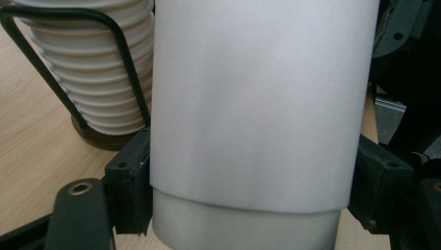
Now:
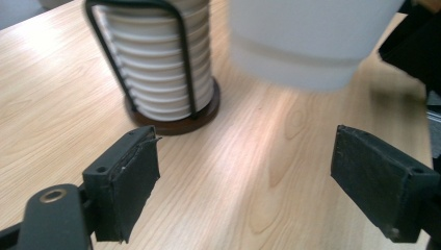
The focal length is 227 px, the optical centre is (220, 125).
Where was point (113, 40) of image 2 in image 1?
[45, 54]
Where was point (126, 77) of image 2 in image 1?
[67, 93]
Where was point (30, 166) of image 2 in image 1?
out of view
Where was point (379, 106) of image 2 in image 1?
hidden
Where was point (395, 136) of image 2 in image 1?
hidden
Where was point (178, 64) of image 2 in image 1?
[122, 76]
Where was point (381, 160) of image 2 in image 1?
on the gripper
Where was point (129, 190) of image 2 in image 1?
on the gripper
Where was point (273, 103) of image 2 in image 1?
hidden
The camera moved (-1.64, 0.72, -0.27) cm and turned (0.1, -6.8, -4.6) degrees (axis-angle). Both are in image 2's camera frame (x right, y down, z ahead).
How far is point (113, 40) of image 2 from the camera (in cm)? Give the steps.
Same point in image 1: (45, 54)
Lens distortion: small
With the camera's turn undone = (45, 54) rotated by (-0.1, 6.8, 4.6) degrees = (90, 48)
Disparity in x = 90 − 113 = -23 px
Pixels from centre = 90 − 220 = -130 px
Depth = (focal length × move right − pixels from centre × move ahead) / disparity = (227 × (-1.64) − (-130) × (-0.27)) / (-23) = (-372.28 − 35.1) / (-23) = -407.38 / (-23) = 17.7 cm
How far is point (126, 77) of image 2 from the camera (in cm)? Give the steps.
Same point in image 1: (67, 93)
Lens distortion: small
With the camera's turn undone = (67, 93) rotated by (-0.1, 6.8, 4.6) degrees = (106, 85)
Disparity in x = 106 − 126 = -20 px
Pixels from centre = 106 − 220 = -114 px
Depth = (focal length × move right − pixels from centre × move ahead) / disparity = (227 × (-1.64) − (-114) × (-0.27)) / (-20) = (-372.28 − 30.78) / (-20) = -403.06 / (-20) = 20.2 cm
